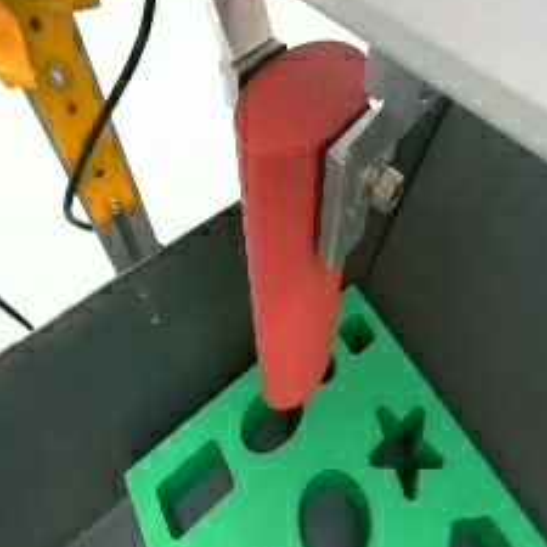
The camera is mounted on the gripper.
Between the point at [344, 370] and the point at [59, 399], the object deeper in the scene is the point at [344, 370].
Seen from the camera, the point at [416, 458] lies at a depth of 12.2 inches.
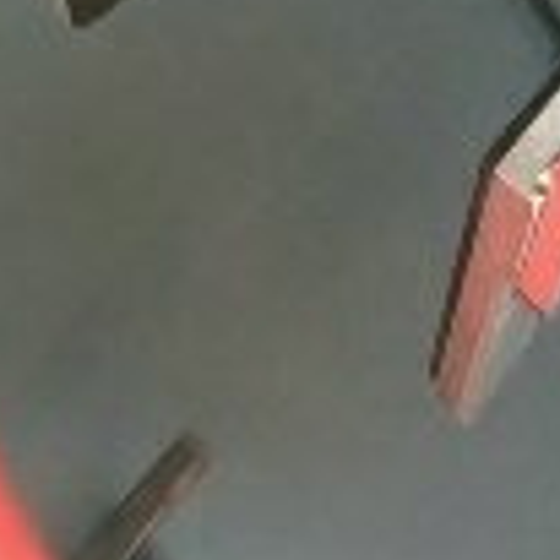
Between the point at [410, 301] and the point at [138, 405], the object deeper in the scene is the point at [410, 301].
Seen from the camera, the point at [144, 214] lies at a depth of 9.7 inches.
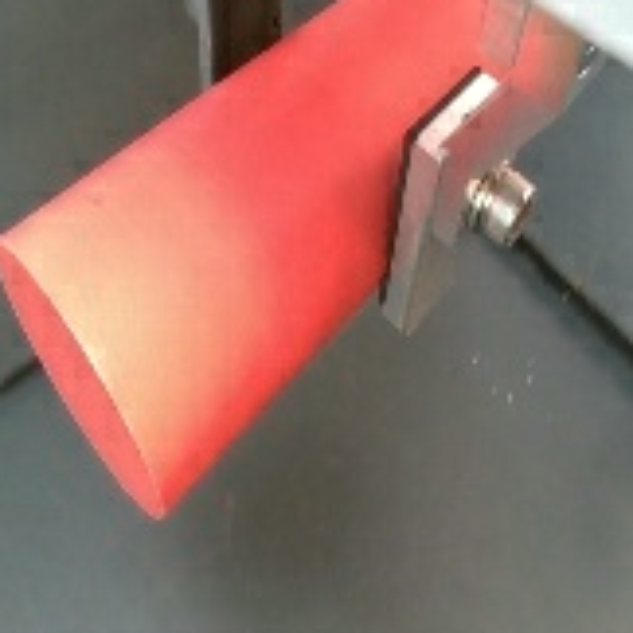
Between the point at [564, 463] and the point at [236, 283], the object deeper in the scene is the point at [564, 463].
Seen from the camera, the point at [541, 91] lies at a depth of 4.5 inches.
